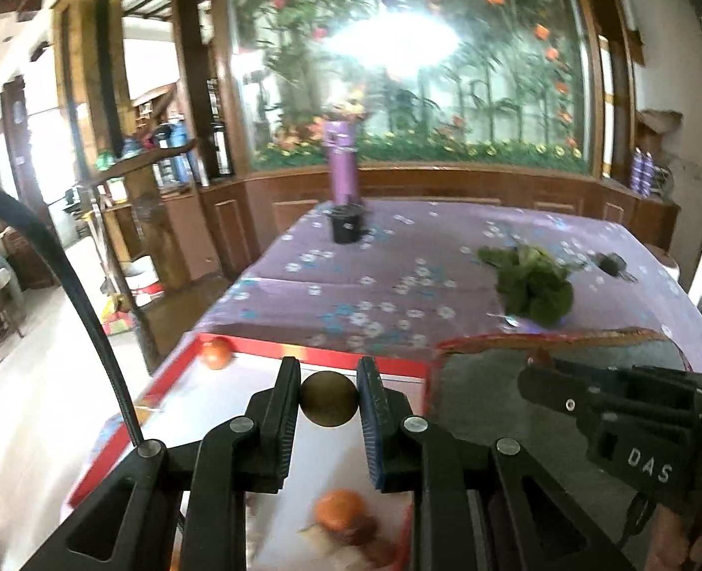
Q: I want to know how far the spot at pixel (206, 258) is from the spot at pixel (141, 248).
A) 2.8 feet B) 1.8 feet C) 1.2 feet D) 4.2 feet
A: A) 2.8 feet
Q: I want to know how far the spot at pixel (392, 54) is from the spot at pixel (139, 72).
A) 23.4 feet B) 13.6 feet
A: B) 13.6 feet
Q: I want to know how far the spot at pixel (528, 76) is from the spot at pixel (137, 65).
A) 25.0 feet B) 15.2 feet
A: B) 15.2 feet
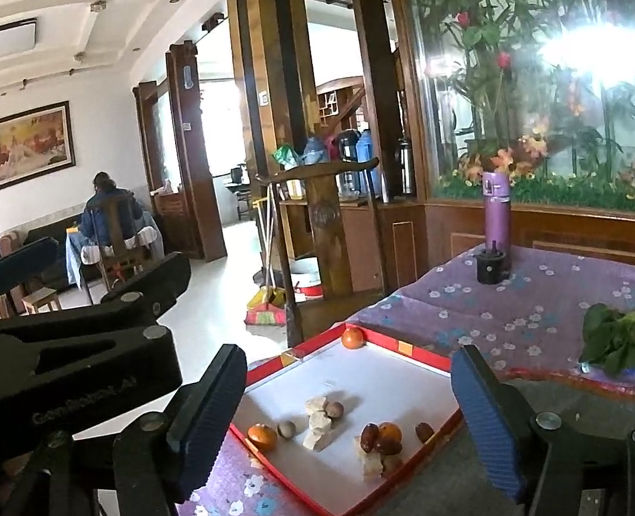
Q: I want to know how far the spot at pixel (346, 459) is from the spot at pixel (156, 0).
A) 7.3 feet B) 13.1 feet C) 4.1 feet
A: B) 13.1 feet
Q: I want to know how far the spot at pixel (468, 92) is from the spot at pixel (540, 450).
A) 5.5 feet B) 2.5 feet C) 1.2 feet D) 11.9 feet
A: A) 5.5 feet
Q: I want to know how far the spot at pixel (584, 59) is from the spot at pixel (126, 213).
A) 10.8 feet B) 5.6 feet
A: A) 10.8 feet
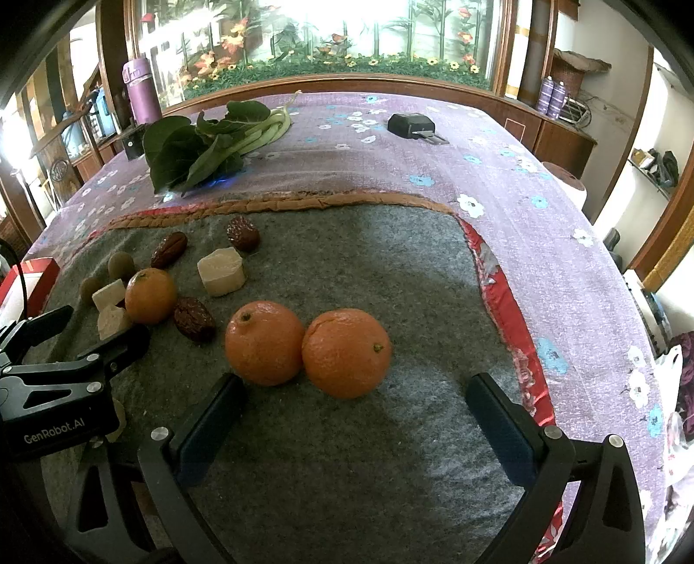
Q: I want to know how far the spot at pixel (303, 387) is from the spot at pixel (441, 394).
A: 0.2 feet
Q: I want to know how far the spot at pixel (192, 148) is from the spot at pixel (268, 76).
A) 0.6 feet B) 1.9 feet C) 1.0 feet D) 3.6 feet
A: D) 3.6 feet
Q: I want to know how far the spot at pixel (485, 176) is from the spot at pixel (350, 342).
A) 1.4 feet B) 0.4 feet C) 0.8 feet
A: C) 0.8 feet
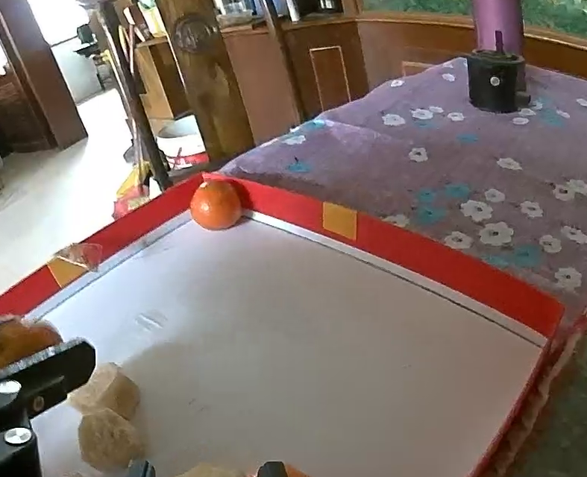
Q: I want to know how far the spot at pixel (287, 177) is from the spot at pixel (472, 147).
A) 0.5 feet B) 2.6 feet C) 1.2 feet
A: A) 0.5 feet
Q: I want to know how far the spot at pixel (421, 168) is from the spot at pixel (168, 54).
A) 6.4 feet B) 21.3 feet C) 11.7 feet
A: A) 6.4 feet
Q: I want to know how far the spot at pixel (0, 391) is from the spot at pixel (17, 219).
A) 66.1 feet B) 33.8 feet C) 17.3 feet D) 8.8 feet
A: D) 8.8 feet
